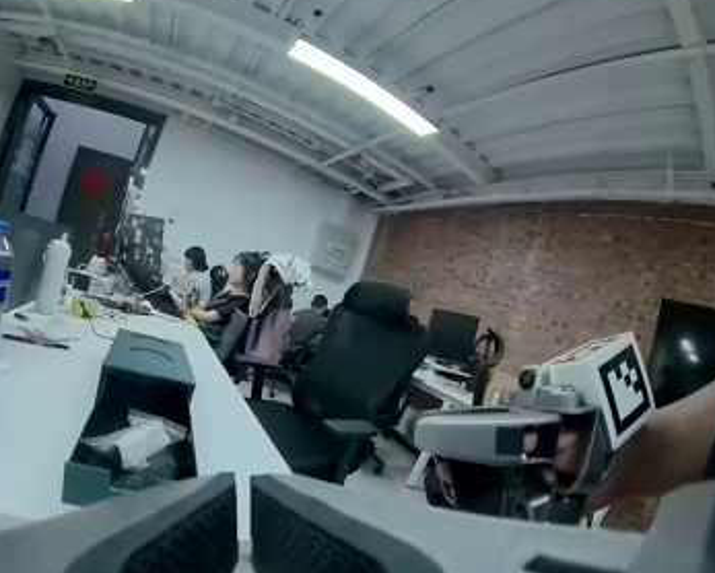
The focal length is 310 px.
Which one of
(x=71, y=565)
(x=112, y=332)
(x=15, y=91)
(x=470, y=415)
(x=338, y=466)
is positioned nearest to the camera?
(x=71, y=565)

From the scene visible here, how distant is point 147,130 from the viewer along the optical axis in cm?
297.1

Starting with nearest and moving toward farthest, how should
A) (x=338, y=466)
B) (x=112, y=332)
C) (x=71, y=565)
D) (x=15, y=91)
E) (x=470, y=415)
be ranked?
(x=71, y=565) < (x=470, y=415) < (x=112, y=332) < (x=338, y=466) < (x=15, y=91)

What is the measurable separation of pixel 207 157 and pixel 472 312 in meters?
3.397

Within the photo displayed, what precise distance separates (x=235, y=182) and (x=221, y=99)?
0.991 m

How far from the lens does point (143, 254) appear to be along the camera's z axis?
1.176 meters

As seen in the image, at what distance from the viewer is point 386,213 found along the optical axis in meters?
4.567

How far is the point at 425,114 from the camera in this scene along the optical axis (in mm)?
2267

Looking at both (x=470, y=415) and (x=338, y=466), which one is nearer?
(x=470, y=415)

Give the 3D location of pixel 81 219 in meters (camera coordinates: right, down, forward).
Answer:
(-3.164, -0.941, 2.727)

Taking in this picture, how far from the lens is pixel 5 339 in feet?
1.090

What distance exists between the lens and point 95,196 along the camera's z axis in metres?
2.796

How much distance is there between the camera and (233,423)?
0.480 meters

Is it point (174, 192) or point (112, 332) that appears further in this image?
point (174, 192)

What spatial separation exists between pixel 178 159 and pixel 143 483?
3.905m

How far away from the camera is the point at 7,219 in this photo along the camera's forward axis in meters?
0.331

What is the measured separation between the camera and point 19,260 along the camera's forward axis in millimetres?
432

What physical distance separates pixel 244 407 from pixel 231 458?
21.2cm

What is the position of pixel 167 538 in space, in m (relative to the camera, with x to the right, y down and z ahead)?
(-0.038, 0.058, 0.047)

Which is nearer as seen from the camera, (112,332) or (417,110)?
(112,332)

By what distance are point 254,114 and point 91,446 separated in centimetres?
373.6

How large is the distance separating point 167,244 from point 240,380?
7.922 feet

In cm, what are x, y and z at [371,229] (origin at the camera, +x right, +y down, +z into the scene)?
(21.8, -80.6, 461.4)
